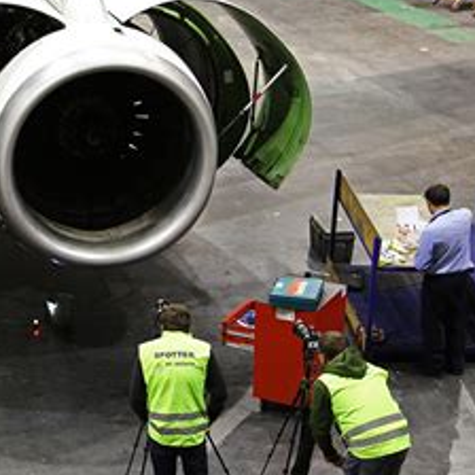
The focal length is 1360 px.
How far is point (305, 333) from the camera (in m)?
7.672
